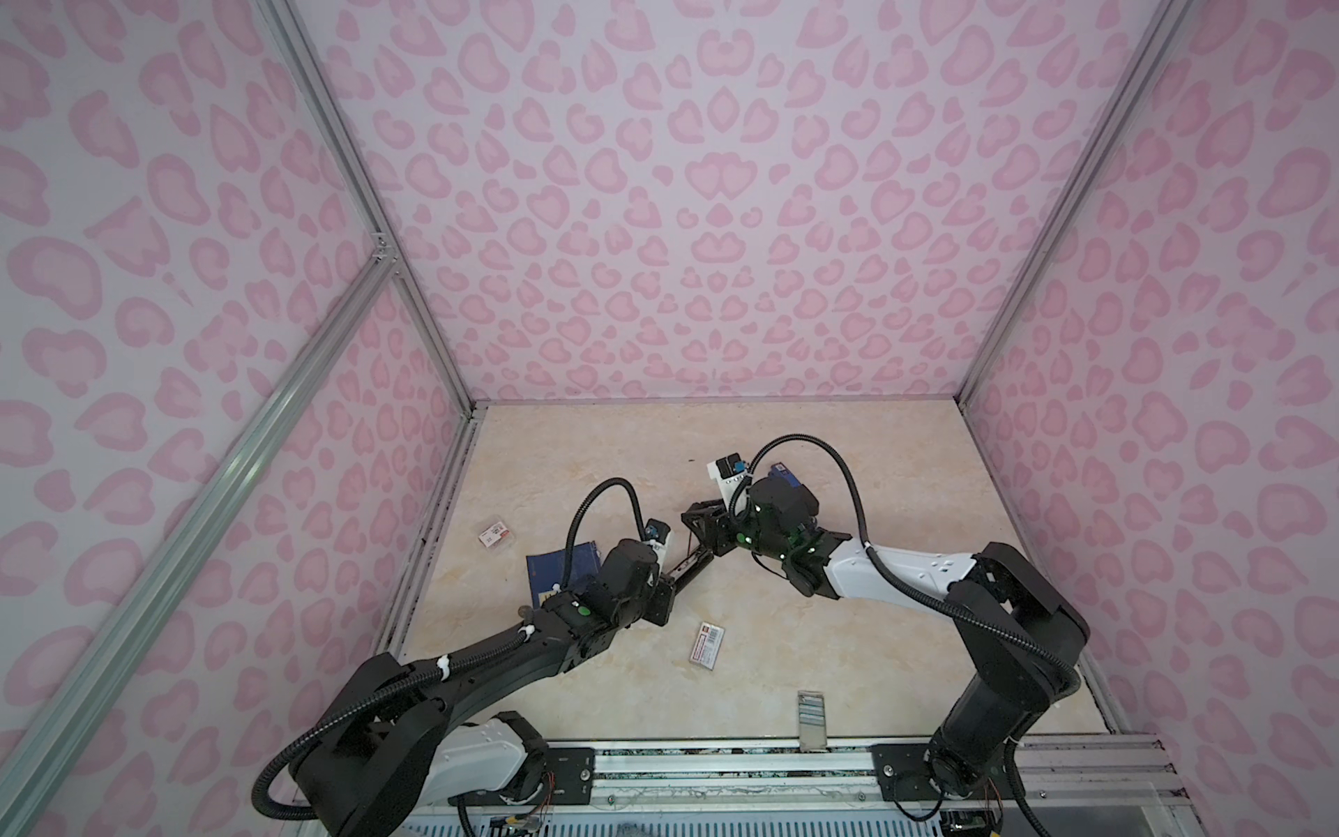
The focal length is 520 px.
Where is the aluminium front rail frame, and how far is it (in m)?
(667, 790), 0.738 m
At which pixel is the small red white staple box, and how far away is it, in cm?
(496, 533), 97.2 cm
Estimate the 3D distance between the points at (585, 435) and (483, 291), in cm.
35.9
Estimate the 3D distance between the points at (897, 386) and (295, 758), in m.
1.227
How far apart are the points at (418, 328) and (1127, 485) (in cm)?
130.7
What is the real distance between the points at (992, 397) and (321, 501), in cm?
132.3
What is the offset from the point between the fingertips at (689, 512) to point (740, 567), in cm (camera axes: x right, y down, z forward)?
9.6, 11.4, 9.7
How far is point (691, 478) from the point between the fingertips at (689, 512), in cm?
22.2
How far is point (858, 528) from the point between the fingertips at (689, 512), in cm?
29.9
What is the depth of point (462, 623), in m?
0.894
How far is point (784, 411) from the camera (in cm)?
121.7
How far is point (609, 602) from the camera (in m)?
0.653
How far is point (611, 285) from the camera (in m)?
1.030
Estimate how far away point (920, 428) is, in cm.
120.0
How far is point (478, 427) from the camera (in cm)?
119.9
